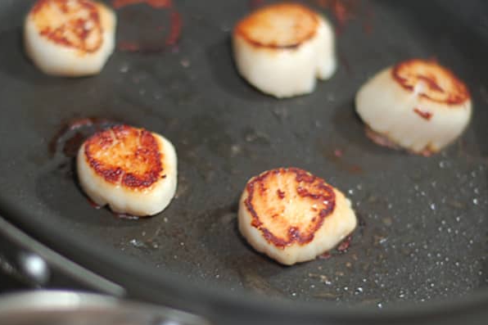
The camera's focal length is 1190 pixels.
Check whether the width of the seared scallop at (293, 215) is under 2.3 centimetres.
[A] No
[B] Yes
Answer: A
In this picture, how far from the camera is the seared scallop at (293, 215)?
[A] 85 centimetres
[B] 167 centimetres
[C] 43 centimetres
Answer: C
